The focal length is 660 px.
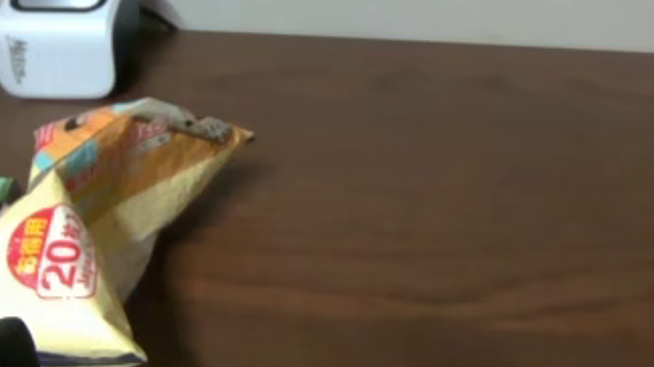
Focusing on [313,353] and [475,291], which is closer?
[313,353]

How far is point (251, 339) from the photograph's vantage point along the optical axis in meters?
0.312

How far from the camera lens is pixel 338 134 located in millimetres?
459

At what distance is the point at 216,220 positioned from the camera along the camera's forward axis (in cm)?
38.2

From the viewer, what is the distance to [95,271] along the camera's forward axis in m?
0.243

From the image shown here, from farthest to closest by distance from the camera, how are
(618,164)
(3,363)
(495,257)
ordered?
(618,164) > (495,257) > (3,363)

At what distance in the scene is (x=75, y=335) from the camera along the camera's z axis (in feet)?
0.761

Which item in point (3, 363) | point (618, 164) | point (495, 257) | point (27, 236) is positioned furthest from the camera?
point (618, 164)

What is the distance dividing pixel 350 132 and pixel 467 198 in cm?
10.4

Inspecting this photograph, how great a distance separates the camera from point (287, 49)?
579 millimetres

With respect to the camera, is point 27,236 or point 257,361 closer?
point 27,236

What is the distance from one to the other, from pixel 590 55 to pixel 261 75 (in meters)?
0.295

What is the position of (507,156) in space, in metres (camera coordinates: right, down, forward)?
(0.123, -0.019, 0.438)

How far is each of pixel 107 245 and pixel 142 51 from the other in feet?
1.000

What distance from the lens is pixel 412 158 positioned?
0.435 m

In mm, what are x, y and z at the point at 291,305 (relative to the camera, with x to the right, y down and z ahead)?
(-17, 59, 328)

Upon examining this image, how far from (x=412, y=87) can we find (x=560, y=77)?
13.0cm

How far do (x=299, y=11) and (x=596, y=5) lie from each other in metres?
0.266

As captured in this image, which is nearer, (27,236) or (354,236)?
(27,236)

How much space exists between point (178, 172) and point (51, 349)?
0.127 metres

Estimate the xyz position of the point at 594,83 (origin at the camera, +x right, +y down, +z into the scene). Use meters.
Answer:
(0.222, -0.083, 0.527)

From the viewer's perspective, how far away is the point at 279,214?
15.22 inches

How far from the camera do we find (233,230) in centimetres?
37.5
